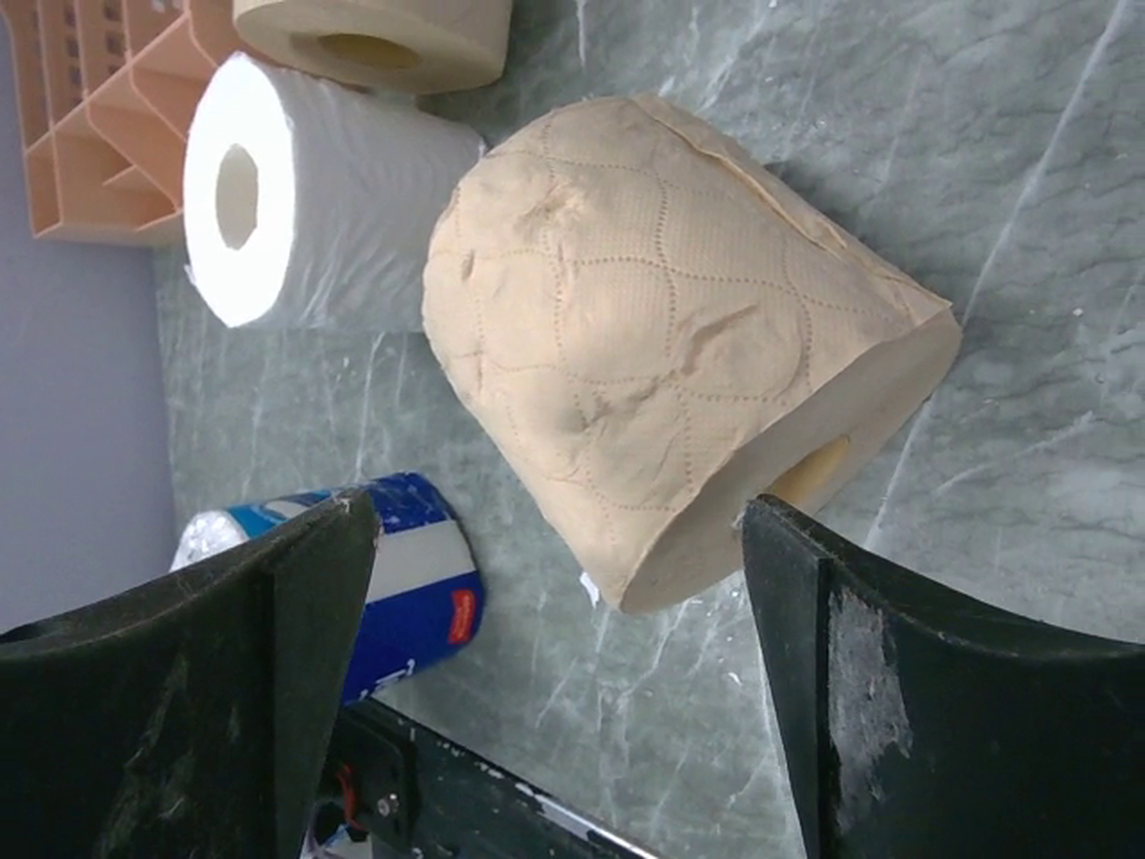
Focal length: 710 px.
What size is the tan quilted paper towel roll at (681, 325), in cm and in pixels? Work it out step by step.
True size ≈ 13.7 cm
Edges: (529, 126), (818, 506)
Size in pixels = √((818 − 529)² + (506 − 126)²) = 477 px
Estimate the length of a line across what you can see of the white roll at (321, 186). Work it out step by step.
True size ≈ 9.7 cm
Edges: (278, 326), (351, 92)
Size in pixels = √((351 − 278)² + (326 − 92)²) = 245 px
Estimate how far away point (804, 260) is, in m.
0.16
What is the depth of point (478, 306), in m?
0.18
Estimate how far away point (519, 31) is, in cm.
30.7
